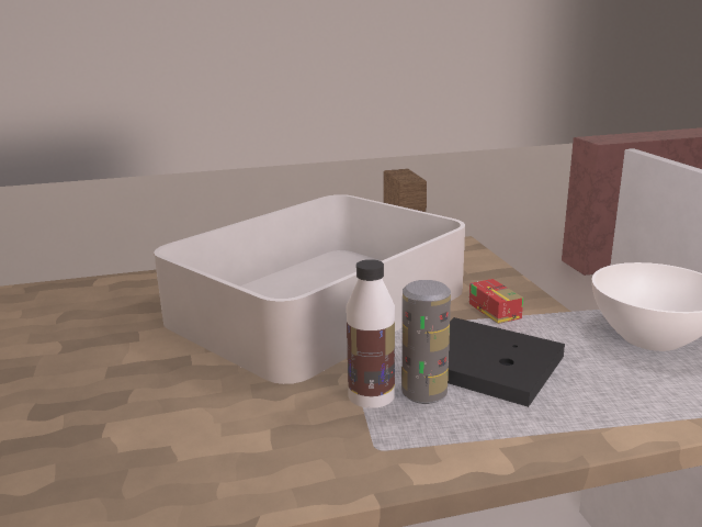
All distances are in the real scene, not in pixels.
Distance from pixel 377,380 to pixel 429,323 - 8.8 cm
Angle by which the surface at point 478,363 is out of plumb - 90 deg
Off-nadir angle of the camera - 69 deg
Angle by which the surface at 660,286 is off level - 64 deg
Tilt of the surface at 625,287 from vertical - 28 deg
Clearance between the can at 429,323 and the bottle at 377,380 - 0.8 cm
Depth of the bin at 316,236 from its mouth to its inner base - 10.2 cm
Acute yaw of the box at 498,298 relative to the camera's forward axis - 22 deg
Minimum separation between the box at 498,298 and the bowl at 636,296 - 9.4 cm
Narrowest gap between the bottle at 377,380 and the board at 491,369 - 4.3 cm
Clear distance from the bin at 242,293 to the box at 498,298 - 2.7 cm
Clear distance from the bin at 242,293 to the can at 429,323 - 9.9 cm
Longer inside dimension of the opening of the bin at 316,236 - 38.0 cm
